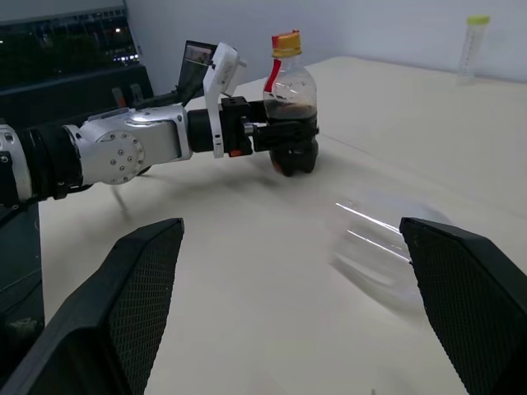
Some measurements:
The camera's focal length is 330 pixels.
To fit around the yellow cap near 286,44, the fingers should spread 29 millimetres.
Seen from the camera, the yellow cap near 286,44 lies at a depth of 340 millimetres.
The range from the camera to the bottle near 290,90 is 359 millimetres.
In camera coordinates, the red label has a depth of 357 millimetres.
